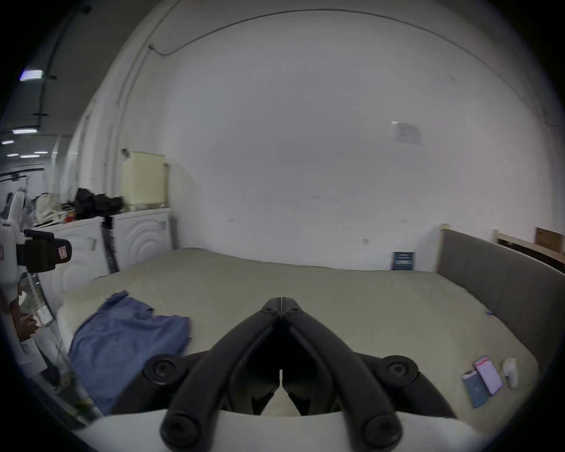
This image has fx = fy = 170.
[request] Camera-wise, the spot at <379, 244> or the spot at <204, 196>, which is closer? Answer in JSON.
[reply] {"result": "spot at <379, 244>"}
[request] Can you see whether the spot at <149, 160> or the spot at <195, 225> is farther from the camera? Answer in JSON.
[reply] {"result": "spot at <195, 225>"}
[request] Does the spot at <241, 222> appear deeper in the image than the spot at <347, 193>? Answer in JSON.
[reply] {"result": true}
